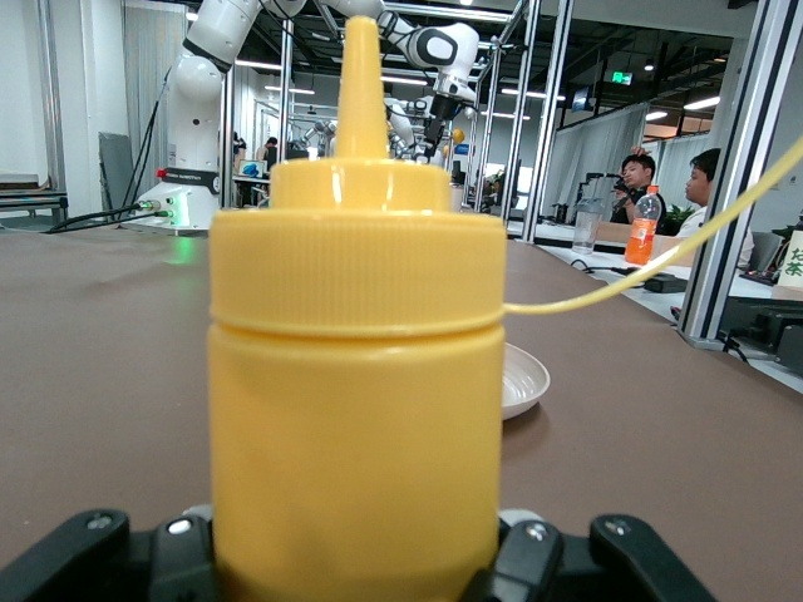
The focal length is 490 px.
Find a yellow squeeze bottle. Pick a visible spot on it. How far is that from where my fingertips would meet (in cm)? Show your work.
Where the fingertips would meet: at (372, 479), depth ~ 16.4 cm
Yellow squeeze bottle: at (356, 376), depth ~ 7.2 cm
Ahead = object depth - fingertip depth = 7.2 - 16.4 = -9.2 cm
Right of the fingertips ~ 0.4 cm
Down from the fingertips ~ -4.9 cm
Straight-line distance = sqrt(ahead**2 + right**2 + down**2) = sqrt((-9.2)**2 + 0.4**2 + (-4.9)**2) = 10.4 cm
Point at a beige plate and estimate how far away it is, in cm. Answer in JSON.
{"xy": [522, 376], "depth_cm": 45.6}
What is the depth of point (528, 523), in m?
0.111
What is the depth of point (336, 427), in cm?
7.4
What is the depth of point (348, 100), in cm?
8.9
